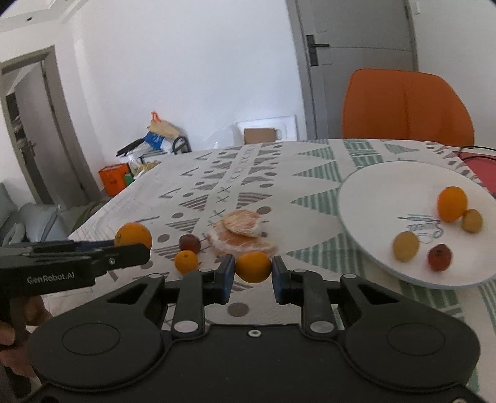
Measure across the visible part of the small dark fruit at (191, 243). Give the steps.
Physical size ≈ 2.5 cm
Opposite edges: (179, 240), (201, 246)
Apparent size = √((201 - 179)² + (246 - 240)²) = 23 px
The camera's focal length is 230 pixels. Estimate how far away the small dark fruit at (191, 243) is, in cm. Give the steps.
Depth = focal length × physical size / apparent size = 230 × 2.5 / 23 = 25.0 cm
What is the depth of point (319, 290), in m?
0.078
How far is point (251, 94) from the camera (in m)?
1.564
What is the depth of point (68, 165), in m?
2.061
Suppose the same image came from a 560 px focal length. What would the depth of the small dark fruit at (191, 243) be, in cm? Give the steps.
Depth = focal length × physical size / apparent size = 560 × 2.5 / 23 = 60.9 cm
